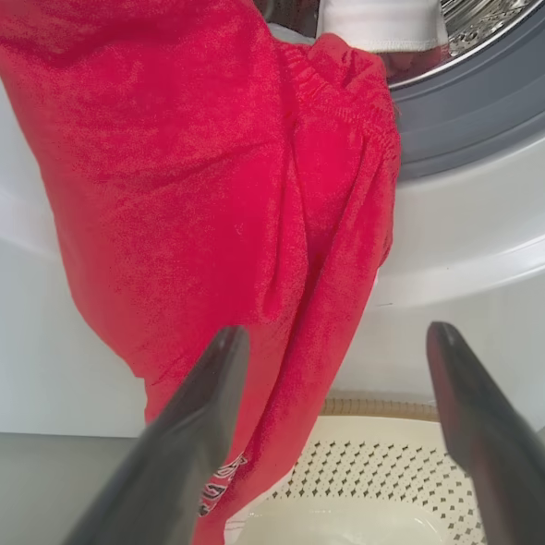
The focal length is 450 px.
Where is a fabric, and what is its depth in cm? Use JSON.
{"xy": [211, 131], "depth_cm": 17.0}
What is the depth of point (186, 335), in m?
0.20
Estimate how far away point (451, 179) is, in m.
0.23
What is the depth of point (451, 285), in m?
0.28
